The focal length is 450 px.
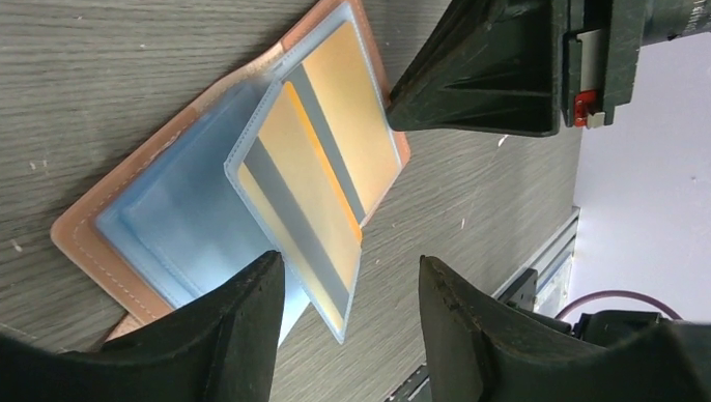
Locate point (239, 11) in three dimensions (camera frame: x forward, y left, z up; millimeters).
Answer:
(160, 41, 67)

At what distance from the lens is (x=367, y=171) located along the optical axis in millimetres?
219

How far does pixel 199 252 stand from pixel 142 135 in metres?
0.04

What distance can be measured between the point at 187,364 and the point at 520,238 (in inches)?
17.77

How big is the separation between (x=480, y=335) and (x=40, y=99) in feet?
0.41

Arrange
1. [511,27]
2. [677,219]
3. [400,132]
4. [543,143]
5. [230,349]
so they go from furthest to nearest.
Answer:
[677,219]
[543,143]
[400,132]
[511,27]
[230,349]

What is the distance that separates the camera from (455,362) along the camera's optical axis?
3.56 inches

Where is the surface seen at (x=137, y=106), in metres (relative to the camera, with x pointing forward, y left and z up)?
(0.138, 0.067, 0.029)

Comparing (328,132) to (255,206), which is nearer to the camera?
(255,206)

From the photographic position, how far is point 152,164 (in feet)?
0.46

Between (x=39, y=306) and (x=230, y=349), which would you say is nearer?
(x=230, y=349)

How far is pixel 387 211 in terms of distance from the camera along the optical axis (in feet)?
0.85

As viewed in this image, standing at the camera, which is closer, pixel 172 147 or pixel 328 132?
pixel 172 147

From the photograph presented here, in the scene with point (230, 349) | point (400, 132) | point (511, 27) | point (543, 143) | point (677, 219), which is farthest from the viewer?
point (677, 219)

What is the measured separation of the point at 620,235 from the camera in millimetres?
637

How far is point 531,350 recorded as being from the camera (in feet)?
0.22

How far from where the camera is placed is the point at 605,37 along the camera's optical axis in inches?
6.22

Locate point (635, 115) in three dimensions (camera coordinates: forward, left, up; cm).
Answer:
(58.0, -36.6, 11.2)

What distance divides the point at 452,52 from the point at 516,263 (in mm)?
342

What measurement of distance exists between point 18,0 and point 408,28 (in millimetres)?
179

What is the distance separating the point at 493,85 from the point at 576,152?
0.47 metres

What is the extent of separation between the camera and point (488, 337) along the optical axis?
7.6 cm

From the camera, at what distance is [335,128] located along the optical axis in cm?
19.3
